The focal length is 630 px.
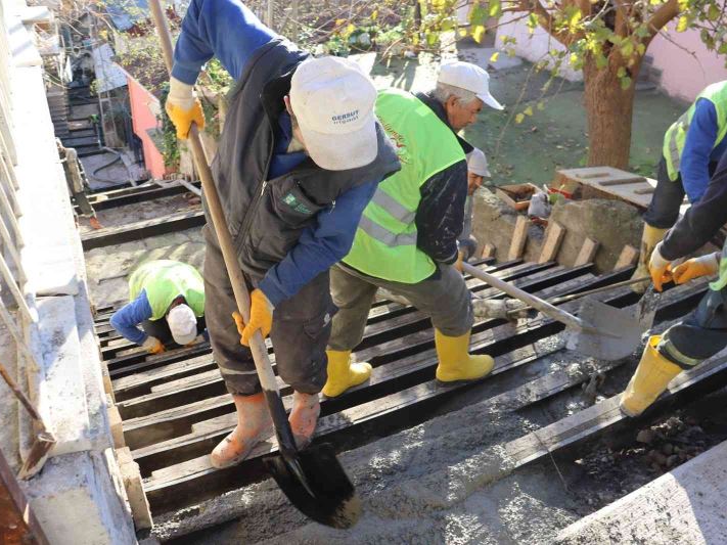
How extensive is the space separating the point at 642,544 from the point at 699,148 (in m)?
3.02

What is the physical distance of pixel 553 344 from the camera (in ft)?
13.1

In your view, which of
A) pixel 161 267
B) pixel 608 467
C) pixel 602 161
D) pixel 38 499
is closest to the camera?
pixel 38 499

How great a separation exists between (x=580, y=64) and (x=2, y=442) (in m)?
4.86

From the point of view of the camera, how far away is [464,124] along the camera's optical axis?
3.31 meters

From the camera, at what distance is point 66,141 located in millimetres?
22306

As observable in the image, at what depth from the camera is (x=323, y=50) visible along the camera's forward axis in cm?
1175

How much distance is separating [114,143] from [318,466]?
889 inches

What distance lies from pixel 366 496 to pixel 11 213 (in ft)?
6.38

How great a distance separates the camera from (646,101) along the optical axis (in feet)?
48.3

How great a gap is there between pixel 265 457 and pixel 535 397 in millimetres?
1488

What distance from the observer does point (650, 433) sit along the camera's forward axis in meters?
3.31

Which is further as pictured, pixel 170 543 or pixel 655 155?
pixel 655 155

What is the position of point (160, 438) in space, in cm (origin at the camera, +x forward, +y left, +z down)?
(332, 108, 88)

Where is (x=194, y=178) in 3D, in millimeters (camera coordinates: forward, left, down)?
(10434, 2801, -1561)

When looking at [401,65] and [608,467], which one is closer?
[608,467]

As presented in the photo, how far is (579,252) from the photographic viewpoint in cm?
573

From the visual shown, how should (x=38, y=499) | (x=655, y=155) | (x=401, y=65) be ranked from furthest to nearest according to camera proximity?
(x=401, y=65) > (x=655, y=155) > (x=38, y=499)

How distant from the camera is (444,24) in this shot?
5.47m

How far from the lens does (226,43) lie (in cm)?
269

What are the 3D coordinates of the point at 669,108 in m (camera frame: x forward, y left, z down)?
(14.34, -6.87, -3.68)

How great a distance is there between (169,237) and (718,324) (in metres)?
6.91

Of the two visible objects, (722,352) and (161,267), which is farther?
(161,267)
